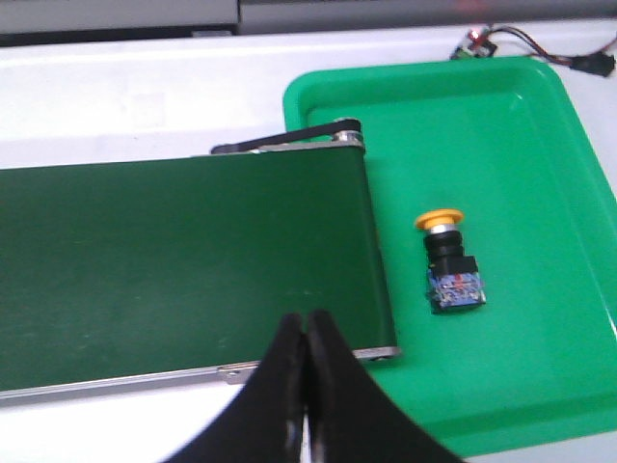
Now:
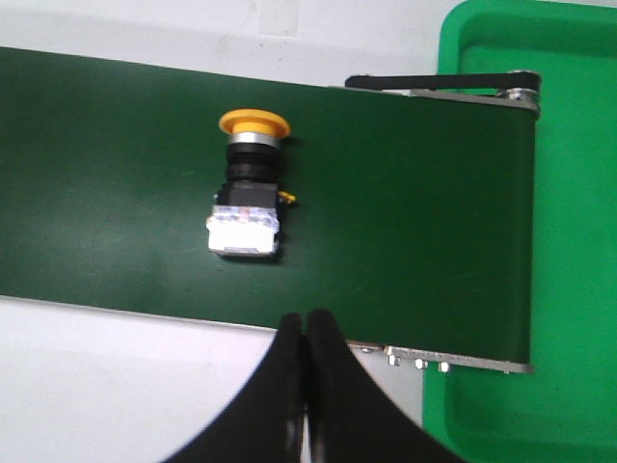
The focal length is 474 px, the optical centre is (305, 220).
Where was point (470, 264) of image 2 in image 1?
[333, 274]
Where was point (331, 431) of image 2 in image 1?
on the gripper
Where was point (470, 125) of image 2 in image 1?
[312, 166]
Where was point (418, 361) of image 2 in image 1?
hidden
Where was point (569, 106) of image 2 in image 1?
[399, 142]
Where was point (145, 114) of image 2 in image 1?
[29, 208]
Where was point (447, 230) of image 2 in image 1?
[309, 250]
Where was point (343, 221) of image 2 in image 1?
[221, 262]
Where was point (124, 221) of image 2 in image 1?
[19, 304]
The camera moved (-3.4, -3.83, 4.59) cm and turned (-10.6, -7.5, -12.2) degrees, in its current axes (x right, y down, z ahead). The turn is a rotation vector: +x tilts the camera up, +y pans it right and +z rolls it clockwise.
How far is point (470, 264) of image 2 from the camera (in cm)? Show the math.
Same point in image 1: (333, 274)
Lens distortion: small
Without the rotation = (333, 274) rotated by (10.6, 7.5, 12.2) degrees = (393, 198)
Parallax in x = 393 - 470 = -77 px
Pixels from centre = 393 - 305 = 88 px
Depth = (focal length × move right - pixels from centre × move ahead) / parallax = (474 × (-3.4) - 88 × 4.59) / (-77) = (-1611.6 - 403.92) / (-77) = -2015.52 / (-77) = 26.2 cm
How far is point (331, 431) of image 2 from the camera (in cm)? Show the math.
Same point in image 1: it moves with the camera, so can't triangulate
Depth ≈ 6.7 cm
